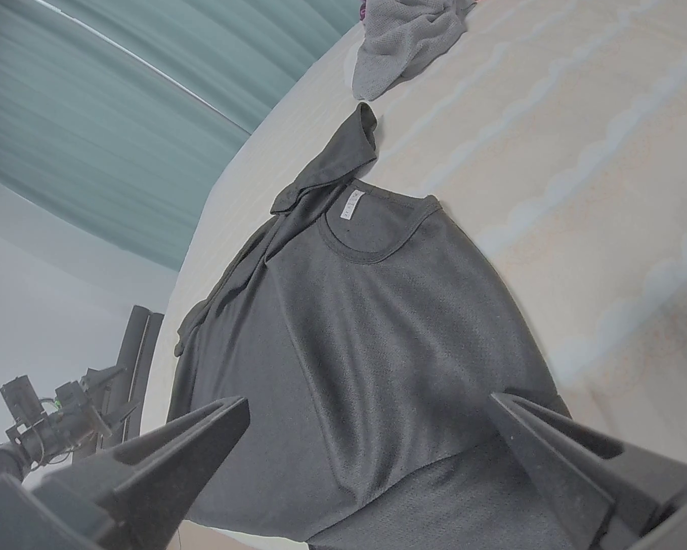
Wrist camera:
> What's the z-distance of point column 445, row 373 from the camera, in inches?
About 4.9 in.
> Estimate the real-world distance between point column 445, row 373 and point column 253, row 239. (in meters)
About 0.337 m.
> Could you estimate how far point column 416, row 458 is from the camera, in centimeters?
About 11.5 cm.
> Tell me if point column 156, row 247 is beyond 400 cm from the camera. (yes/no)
No.
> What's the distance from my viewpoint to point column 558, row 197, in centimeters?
About 11.5 cm.
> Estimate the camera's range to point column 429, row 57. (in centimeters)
About 25.0 cm.
